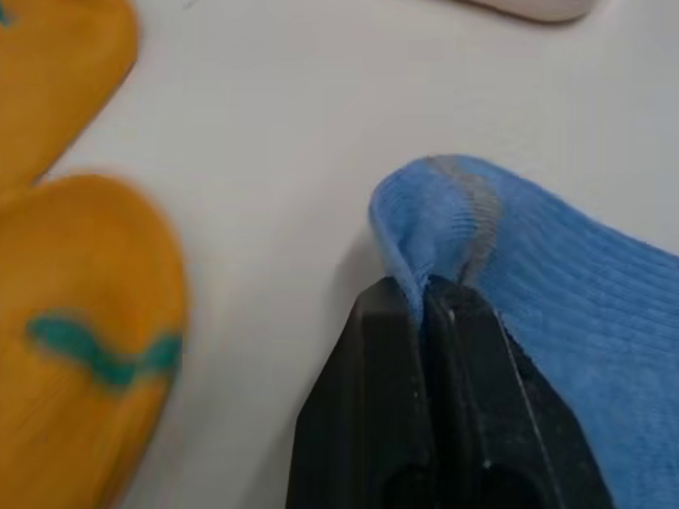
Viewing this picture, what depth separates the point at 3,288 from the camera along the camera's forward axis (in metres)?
0.112

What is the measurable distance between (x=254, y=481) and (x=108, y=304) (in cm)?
4.5

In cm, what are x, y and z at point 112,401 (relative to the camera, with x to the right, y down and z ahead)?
(-4.0, 2.6, 10.0)

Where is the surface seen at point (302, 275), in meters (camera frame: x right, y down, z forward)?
(-0.008, 0.005, 0.127)

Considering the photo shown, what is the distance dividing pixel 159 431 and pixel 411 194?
0.064 m

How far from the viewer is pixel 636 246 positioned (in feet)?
0.402

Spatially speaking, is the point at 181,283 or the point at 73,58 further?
the point at 73,58

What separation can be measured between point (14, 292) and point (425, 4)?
7.31 inches

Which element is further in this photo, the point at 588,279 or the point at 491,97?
the point at 491,97

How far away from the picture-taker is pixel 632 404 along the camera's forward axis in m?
0.103

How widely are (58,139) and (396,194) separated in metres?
0.104

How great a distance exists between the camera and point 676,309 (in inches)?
4.60

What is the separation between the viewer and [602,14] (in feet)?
0.744

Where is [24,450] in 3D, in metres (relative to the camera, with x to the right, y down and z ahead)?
(-0.051, 0.032, 0.093)

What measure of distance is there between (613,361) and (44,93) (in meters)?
0.164

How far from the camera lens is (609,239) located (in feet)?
0.396

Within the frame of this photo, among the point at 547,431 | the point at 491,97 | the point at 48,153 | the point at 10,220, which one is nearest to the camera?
the point at 547,431

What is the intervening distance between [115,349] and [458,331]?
2.68 inches

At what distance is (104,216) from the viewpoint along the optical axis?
0.404ft

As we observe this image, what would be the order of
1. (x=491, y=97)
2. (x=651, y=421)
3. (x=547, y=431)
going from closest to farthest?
(x=547, y=431) → (x=651, y=421) → (x=491, y=97)

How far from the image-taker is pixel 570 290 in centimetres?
11.4

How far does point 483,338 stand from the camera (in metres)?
0.071

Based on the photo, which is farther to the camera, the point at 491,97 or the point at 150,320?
the point at 491,97
